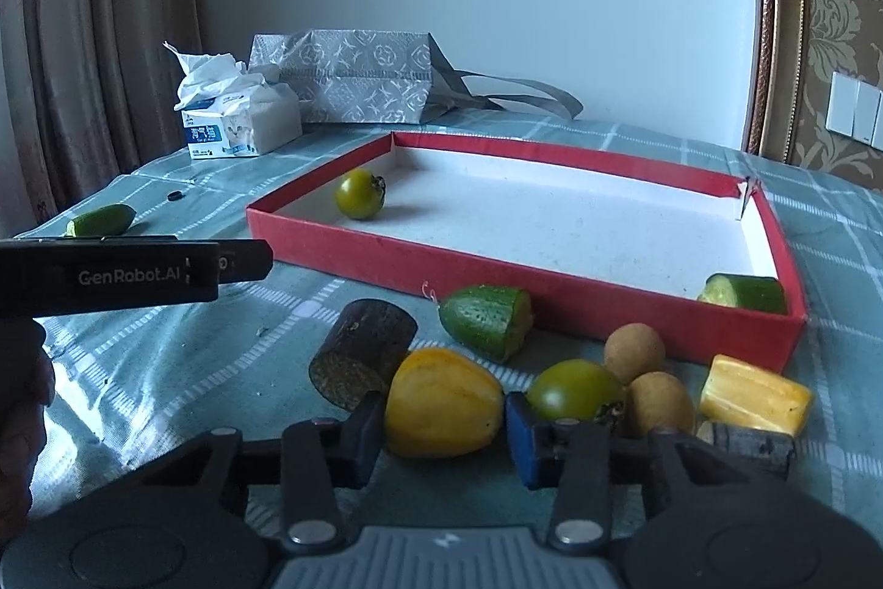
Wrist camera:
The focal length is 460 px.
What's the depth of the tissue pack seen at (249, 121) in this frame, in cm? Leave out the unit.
46.3
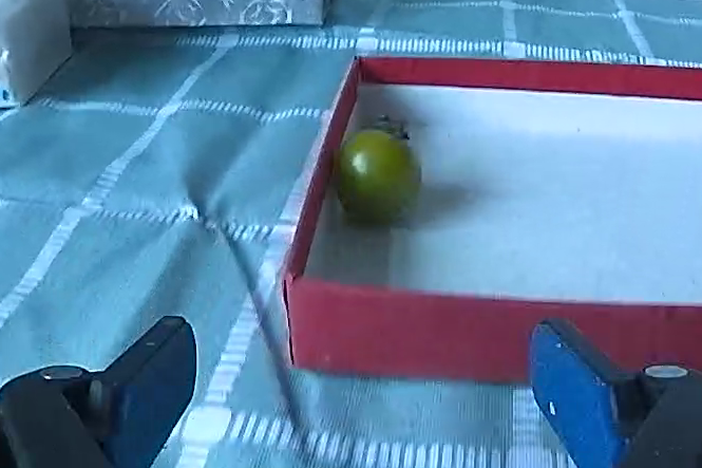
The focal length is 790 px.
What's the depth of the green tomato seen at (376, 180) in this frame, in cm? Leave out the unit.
29.3
